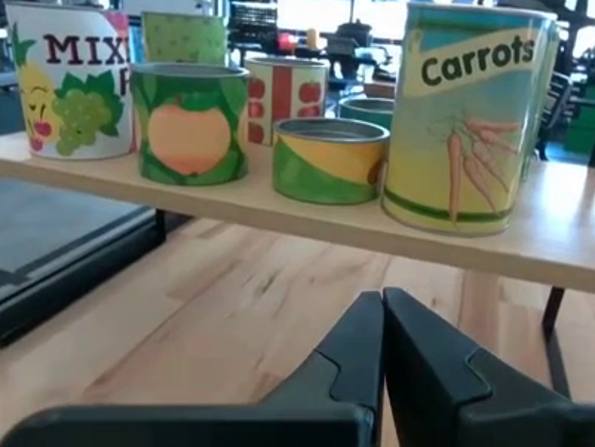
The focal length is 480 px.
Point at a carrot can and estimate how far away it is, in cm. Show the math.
Location: (477, 55)
Endpoints: (453, 234), (484, 7)
Size in the image = sqrt((484 - 453)**2 + (234 - 7)**2) = 229 px
True size ~ 9.3 cm
Depth = focal length * true size / size in the image = 480 * 9.3 / 229 = 19.5 cm
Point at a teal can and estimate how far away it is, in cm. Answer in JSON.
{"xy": [365, 109], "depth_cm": 34.9}
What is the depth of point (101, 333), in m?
0.357
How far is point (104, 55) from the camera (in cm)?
26.7
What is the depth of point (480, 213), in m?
0.214
